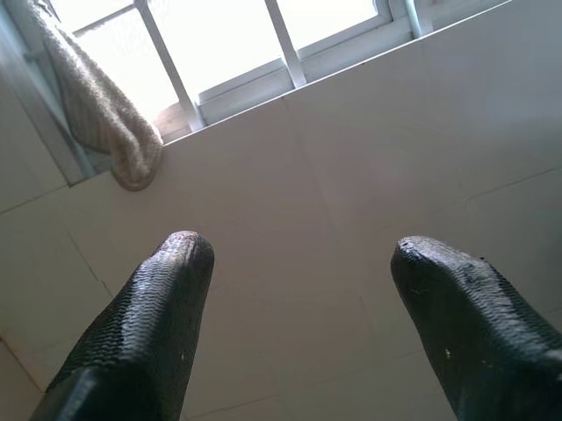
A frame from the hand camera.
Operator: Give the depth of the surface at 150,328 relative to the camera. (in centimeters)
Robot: Roughly 6.2cm.
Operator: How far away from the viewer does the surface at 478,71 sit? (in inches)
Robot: I'd estimate 18.0in.
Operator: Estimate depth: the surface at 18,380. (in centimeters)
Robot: The surface at 18,380 sits about 60.5cm away.
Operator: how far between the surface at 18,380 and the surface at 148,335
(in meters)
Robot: Roughly 0.738m.
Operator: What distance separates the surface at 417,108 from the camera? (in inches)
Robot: I'd estimate 18.6in.
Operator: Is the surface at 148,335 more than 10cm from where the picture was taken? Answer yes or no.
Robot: no
